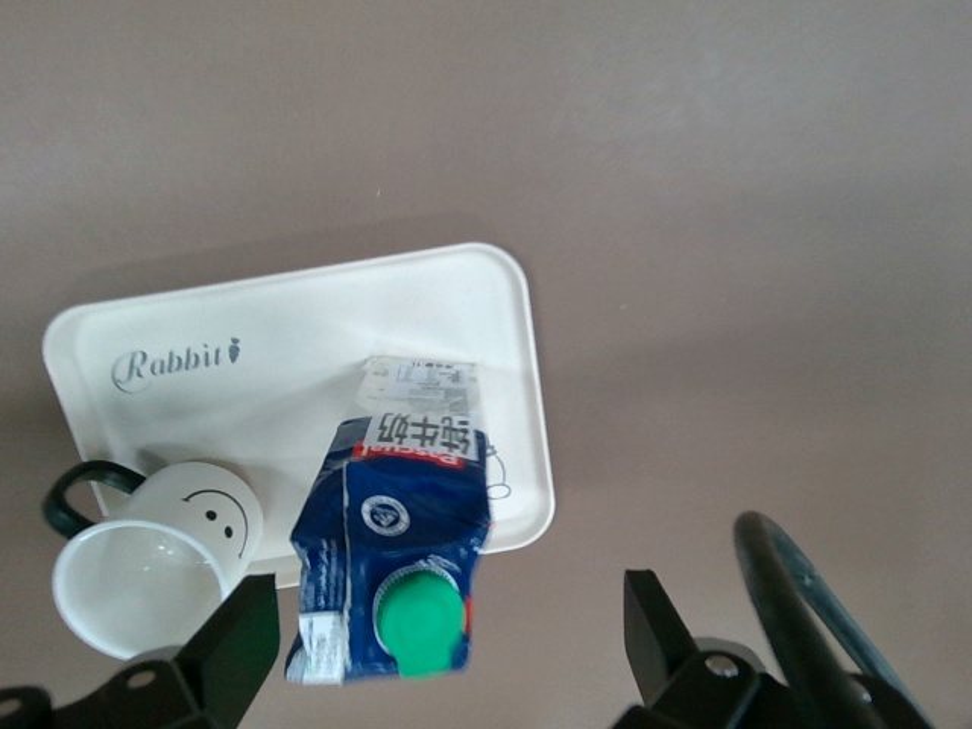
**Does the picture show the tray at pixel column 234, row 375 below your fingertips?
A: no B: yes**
A

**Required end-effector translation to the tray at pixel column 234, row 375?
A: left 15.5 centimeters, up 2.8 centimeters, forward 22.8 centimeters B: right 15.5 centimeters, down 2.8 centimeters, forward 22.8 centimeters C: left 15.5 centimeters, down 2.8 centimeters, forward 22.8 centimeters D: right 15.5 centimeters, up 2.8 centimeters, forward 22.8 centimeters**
A

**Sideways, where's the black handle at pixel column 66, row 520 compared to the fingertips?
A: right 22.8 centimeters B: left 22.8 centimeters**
B

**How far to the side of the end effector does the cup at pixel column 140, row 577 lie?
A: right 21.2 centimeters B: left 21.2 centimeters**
B

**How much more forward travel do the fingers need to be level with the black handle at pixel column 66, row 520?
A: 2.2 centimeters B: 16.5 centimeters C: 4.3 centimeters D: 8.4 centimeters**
B

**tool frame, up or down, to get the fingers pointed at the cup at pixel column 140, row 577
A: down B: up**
A

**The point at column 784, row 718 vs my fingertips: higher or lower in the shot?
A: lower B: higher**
A

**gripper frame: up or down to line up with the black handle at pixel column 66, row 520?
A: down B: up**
A

